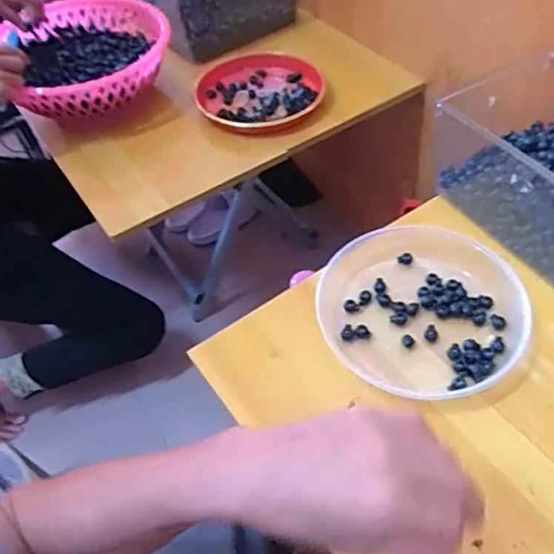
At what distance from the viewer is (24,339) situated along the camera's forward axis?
114.1 cm

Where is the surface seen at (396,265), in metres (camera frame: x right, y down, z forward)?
(0.151, -0.015, 0.656)

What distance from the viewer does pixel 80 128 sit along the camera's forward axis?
0.93m

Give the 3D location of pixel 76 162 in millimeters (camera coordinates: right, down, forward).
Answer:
(-320, -182, 875)

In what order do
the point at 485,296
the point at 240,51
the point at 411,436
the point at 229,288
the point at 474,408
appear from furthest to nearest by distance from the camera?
1. the point at 229,288
2. the point at 240,51
3. the point at 485,296
4. the point at 474,408
5. the point at 411,436

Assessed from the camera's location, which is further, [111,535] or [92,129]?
[92,129]

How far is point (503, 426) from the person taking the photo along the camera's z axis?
527 mm

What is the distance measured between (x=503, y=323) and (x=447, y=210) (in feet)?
0.64

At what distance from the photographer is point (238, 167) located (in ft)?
2.71

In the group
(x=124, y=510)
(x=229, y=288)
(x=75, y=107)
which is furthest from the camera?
(x=229, y=288)

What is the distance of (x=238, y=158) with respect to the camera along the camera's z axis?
0.84 m

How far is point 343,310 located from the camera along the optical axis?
2.020ft

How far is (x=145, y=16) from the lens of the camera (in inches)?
39.70

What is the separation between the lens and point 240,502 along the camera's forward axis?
306 millimetres

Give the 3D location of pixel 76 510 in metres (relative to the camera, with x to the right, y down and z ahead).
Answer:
(-0.141, 0.166, 0.378)

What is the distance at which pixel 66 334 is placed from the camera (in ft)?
3.42

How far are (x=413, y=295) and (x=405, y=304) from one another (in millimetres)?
19

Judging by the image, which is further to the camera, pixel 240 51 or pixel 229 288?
pixel 229 288

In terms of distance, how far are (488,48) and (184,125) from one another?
0.65m

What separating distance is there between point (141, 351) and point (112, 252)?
0.37m

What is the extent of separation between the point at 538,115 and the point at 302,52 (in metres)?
0.51

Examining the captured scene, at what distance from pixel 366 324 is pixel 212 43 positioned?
70.9 centimetres

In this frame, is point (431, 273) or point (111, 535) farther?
point (431, 273)
